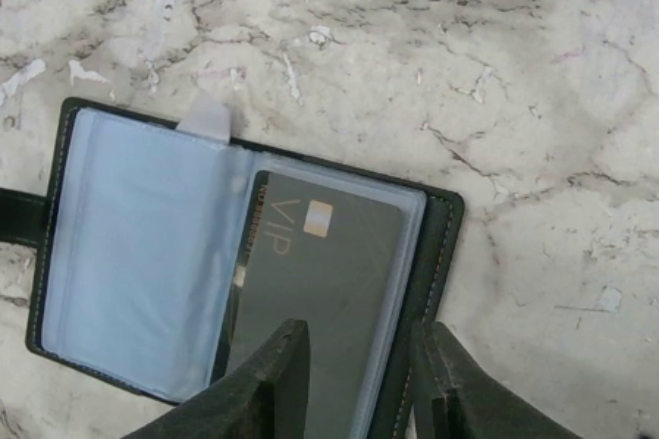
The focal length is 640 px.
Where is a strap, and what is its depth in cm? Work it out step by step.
Location: (8, 210)
Edges: (1, 241), (10, 190)
Size in the image = √((10 − 1)² + (241 − 190)²) = 52 px
Physical size ≈ 1.9 cm
Distance from the camera = focal length × physical size / size in the image = 640 × 1.9 / 52 = 23.4 cm
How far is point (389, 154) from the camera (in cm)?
21.5
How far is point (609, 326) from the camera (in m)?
0.200
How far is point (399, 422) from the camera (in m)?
0.214
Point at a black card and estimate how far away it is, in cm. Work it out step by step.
Location: (319, 244)
Edges: (230, 298), (378, 325)
Size in the image = √((378 − 230)² + (325 − 298)²) = 150 px
Physical size ≈ 5.3 cm
Distance from the camera = focal length × physical size / size in the image = 640 × 5.3 / 150 = 22.6 cm
